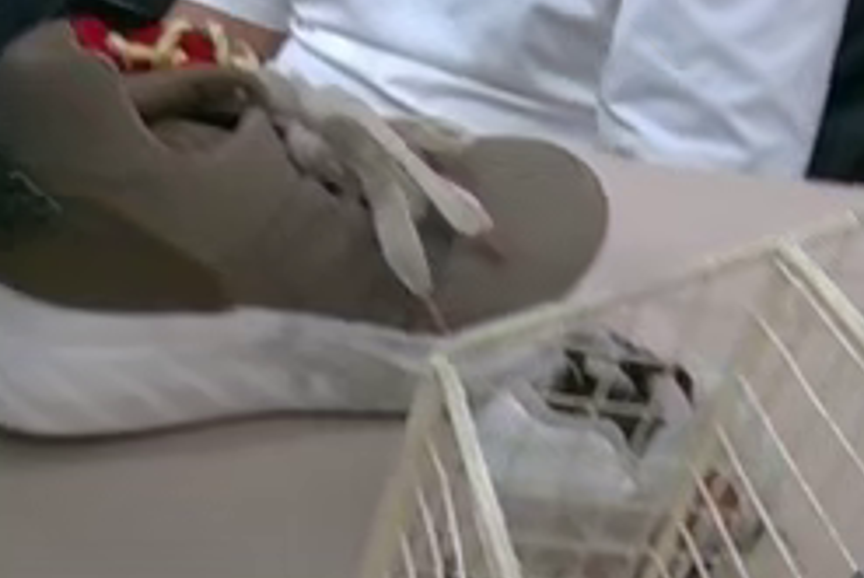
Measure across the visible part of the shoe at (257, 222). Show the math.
Physical size ~ 10.3 cm
Endpoints: (212, 417), (290, 82)
Size in the image = sqrt((290 - 212)**2 + (417 - 82)**2) = 344 px
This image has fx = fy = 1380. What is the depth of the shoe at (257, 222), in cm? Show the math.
Depth = focal length * physical size / size in the image = 1380 * 10.3 / 344 = 41.3 cm
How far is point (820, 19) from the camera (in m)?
0.799
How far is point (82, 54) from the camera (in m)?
0.370
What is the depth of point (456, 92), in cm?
87.1
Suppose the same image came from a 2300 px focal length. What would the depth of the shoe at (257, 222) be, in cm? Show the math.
Depth = focal length * physical size / size in the image = 2300 * 10.3 / 344 = 68.9 cm
